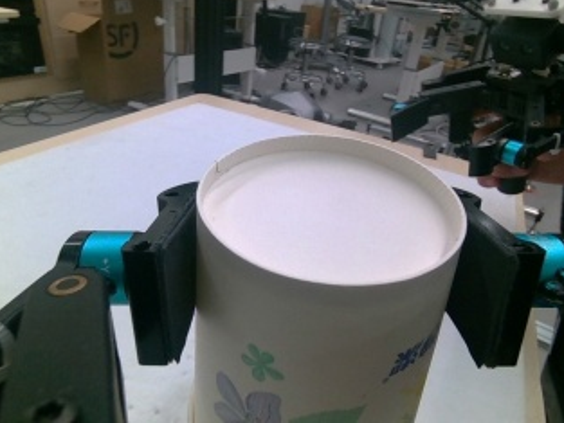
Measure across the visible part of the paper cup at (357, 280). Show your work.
Actual size ≈ 5.2 cm
Edge pixels: (199, 277), (451, 282)
Size in pixels = sqrt((451 - 199)^2 + (282 - 277)^2) = 252 px
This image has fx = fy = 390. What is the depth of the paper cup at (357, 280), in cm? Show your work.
Distance from the camera = focal length * actual size / size in pixels = 390 * 5.2 / 252 = 8.0 cm
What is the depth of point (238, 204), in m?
0.089
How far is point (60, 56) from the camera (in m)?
2.535
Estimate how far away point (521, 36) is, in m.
0.266
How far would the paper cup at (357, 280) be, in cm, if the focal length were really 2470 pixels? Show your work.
Distance from the camera = focal length * actual size / size in pixels = 2470 * 5.2 / 252 = 51.0 cm
